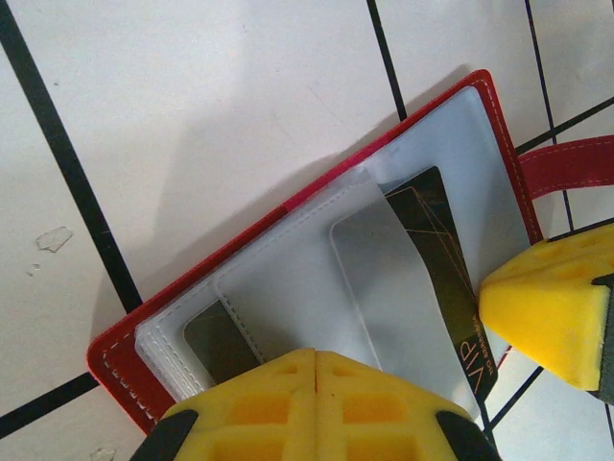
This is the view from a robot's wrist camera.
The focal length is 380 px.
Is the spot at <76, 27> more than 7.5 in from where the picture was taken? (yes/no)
No
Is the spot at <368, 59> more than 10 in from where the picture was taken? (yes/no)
No
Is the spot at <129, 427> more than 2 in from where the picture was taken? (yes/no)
Yes
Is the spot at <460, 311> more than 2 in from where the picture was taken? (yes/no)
Yes
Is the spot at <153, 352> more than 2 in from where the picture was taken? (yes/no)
Yes
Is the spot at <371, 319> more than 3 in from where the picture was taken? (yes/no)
Yes
